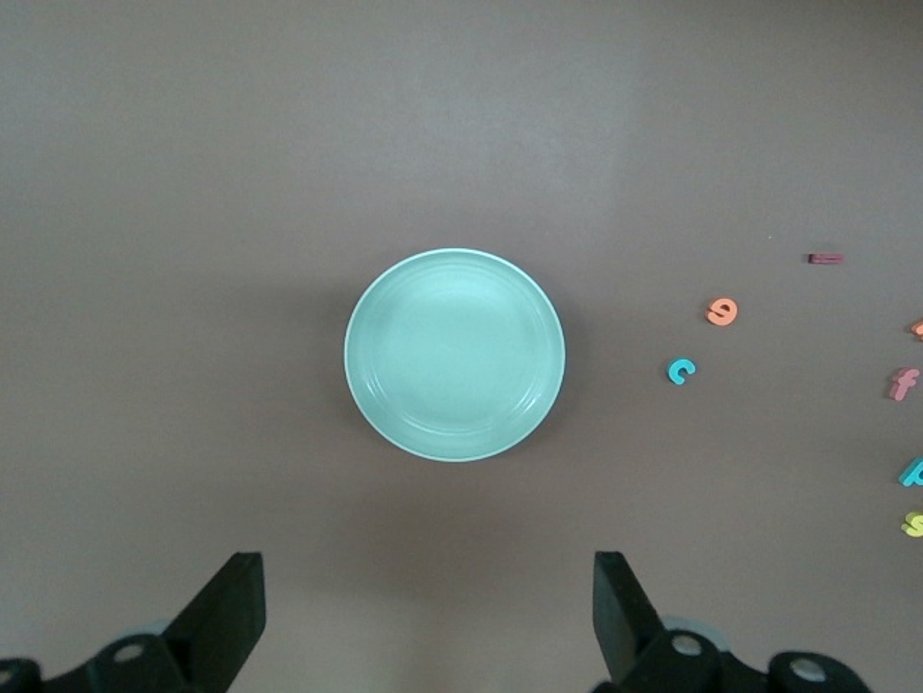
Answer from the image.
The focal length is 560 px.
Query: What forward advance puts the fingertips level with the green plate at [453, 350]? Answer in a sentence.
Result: In the gripper's forward direction, the gap from the tips to the green plate at [453, 350] measures 35.9cm.
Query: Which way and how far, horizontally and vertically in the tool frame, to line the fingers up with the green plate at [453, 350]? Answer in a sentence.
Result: The sideways and vertical offset from the gripper's axis to the green plate at [453, 350] is 0.2cm to the left and 3.3cm up.
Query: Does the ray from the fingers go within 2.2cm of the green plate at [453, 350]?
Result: no
